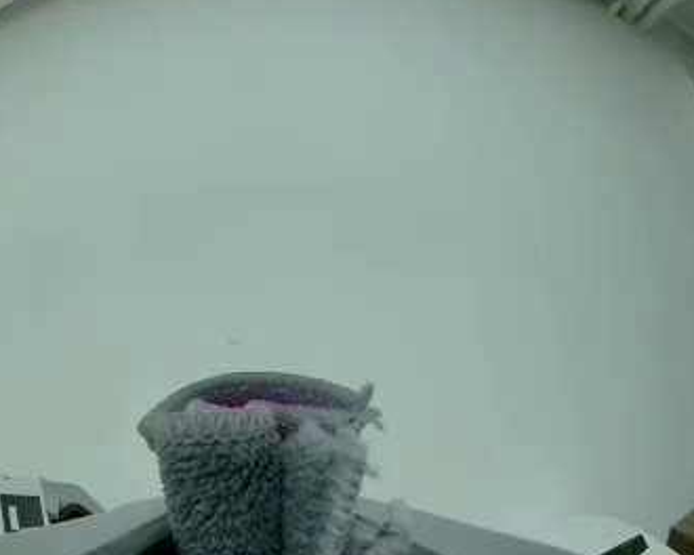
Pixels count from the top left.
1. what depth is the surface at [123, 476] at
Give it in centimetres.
In camera coordinates, the surface at [123, 476] has a depth of 48 centimetres.
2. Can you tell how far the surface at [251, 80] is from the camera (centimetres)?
The distance between the lens and the surface at [251, 80] is 77 centimetres.
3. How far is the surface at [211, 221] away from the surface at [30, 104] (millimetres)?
The surface at [211, 221] and the surface at [30, 104] sit about 801 millimetres from each other.
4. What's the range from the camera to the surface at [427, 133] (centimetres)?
The surface at [427, 133] lies at roughly 82 centimetres from the camera.
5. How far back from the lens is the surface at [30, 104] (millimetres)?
The depth of the surface at [30, 104] is 648 millimetres.
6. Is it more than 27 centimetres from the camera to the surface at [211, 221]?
yes
